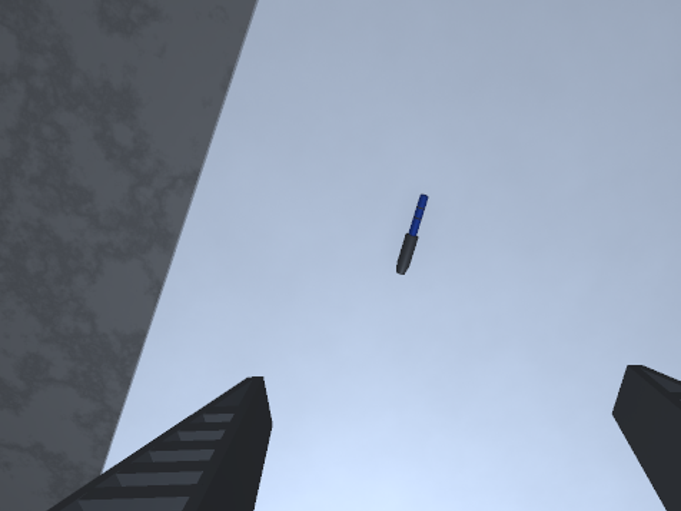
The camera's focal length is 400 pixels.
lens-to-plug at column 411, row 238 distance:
288mm
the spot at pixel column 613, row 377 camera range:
312mm
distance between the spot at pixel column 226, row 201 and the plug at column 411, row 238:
135mm
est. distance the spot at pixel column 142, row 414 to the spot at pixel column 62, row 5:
958mm
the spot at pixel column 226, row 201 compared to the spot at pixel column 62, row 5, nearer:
the spot at pixel column 226, row 201
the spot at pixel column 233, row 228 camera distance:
307mm
